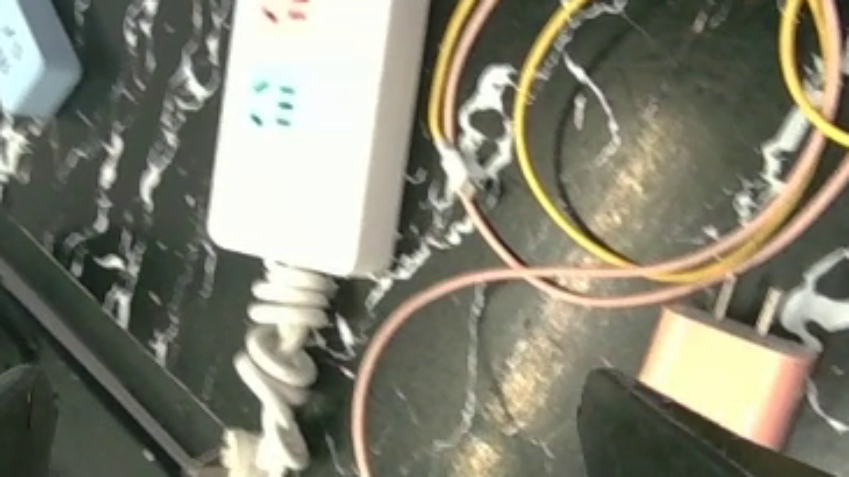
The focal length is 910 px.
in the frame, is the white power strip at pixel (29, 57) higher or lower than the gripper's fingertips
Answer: higher
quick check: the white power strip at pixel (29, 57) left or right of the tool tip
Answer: left
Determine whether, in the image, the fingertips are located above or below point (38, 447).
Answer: above
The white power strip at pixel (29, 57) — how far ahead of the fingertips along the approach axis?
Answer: approx. 30.9 cm
